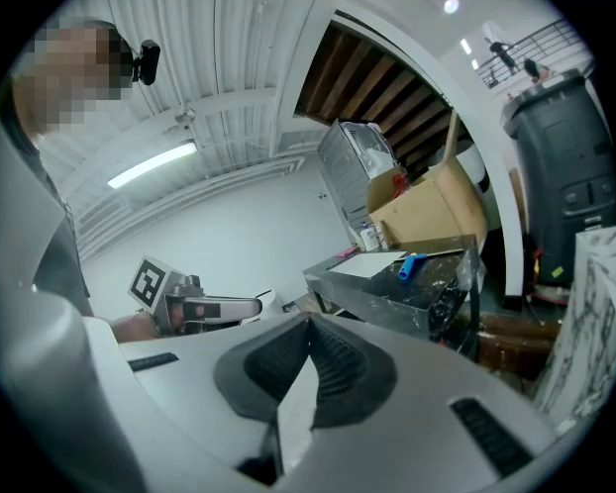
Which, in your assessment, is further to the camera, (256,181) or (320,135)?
(256,181)

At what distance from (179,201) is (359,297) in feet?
9.38

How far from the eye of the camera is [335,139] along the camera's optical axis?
3.993ft

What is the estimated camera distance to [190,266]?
7.080 feet

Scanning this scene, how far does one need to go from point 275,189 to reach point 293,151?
810 mm

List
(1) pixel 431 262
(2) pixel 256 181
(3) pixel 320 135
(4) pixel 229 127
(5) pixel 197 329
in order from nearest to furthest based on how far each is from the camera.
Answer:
(5) pixel 197 329 → (1) pixel 431 262 → (4) pixel 229 127 → (3) pixel 320 135 → (2) pixel 256 181

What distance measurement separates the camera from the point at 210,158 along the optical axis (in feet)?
6.31

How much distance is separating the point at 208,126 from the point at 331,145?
62.14 inches

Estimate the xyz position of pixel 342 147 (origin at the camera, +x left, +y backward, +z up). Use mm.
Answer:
(-318, -1206, 911)

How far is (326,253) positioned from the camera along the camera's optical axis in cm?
300.8

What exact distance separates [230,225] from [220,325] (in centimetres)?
264.3

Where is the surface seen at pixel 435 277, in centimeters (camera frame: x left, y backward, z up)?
(-36.4, -34.8, -9.2)

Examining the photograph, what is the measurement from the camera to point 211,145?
1597mm

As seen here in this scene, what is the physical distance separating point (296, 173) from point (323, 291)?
9.279 ft

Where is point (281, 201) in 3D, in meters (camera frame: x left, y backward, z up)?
(0.516, -2.825, 0.885)

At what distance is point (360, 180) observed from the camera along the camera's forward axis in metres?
1.21

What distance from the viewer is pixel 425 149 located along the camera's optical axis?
69.80 inches

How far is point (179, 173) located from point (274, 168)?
1.66m

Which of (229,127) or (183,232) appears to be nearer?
(229,127)

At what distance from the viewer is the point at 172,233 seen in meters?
2.09

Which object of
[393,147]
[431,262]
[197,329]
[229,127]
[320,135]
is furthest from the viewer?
[320,135]

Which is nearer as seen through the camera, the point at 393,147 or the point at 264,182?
the point at 393,147

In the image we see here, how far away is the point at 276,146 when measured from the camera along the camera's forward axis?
6.666 feet
